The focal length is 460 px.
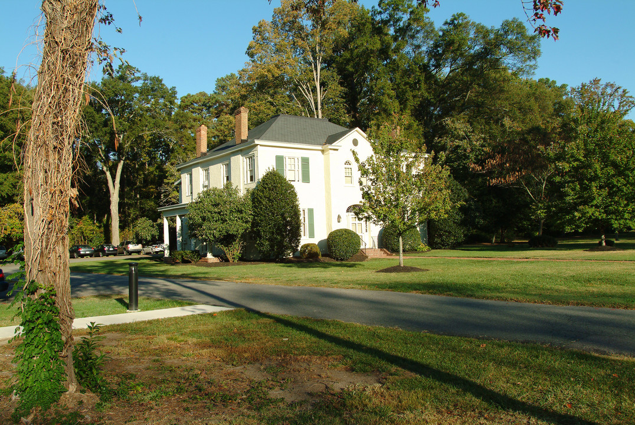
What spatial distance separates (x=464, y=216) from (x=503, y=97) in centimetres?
1573

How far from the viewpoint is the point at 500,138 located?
128 ft

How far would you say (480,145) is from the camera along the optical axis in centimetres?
3819

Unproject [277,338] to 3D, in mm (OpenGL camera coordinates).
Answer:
(-627, -1955, -7152)

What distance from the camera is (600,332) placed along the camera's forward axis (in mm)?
7047

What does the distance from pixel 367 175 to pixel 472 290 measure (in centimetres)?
768

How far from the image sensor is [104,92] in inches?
1778

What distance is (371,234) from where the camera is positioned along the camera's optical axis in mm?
31125

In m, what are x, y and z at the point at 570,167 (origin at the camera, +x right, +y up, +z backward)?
(15.05, 2.68, -27.38)

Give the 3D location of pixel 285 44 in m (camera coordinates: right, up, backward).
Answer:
(-3.00, 15.98, -43.88)

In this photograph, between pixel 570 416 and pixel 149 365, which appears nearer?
pixel 570 416

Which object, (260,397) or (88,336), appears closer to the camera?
(260,397)

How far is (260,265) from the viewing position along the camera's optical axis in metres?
24.0

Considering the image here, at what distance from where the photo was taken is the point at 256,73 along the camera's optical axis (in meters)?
44.1

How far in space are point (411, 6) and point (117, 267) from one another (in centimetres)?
3553

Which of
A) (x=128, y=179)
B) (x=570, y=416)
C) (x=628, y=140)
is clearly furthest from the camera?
(x=128, y=179)

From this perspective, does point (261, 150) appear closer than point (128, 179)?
Yes

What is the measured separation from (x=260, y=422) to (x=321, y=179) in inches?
1009

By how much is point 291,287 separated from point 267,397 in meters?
9.84

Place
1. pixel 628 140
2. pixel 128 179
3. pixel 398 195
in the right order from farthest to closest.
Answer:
1. pixel 128 179
2. pixel 628 140
3. pixel 398 195

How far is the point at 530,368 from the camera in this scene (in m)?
5.18

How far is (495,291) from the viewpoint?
38.1 feet

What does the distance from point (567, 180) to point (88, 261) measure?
36071 millimetres
